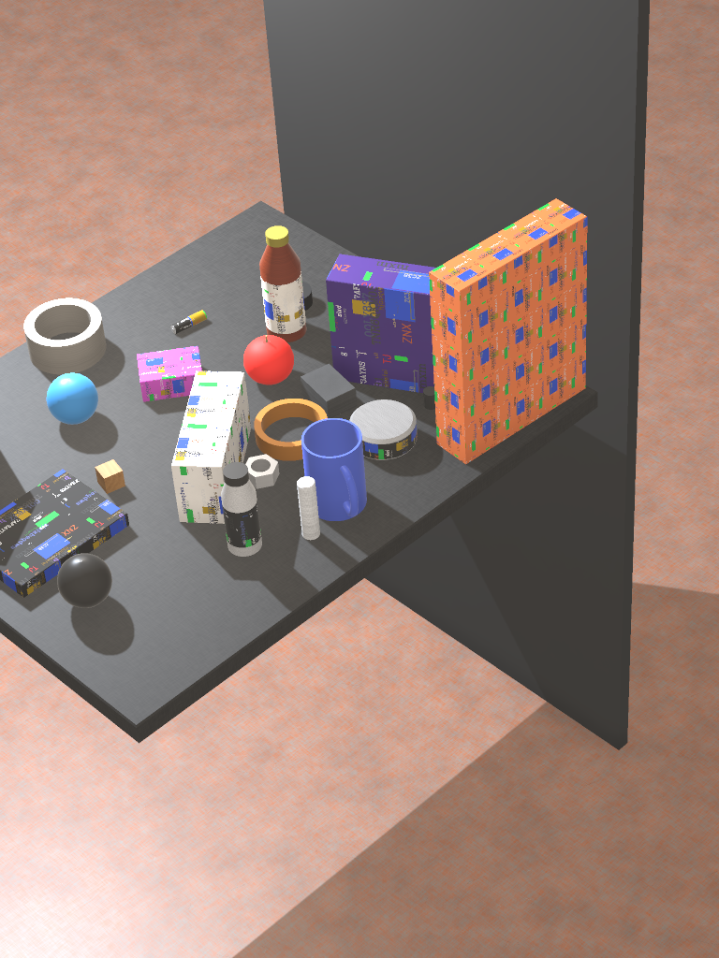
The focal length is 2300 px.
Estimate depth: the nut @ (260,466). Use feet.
9.5

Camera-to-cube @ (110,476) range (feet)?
9.4

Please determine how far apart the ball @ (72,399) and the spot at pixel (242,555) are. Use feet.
1.1

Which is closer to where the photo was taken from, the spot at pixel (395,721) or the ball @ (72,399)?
ball @ (72,399)

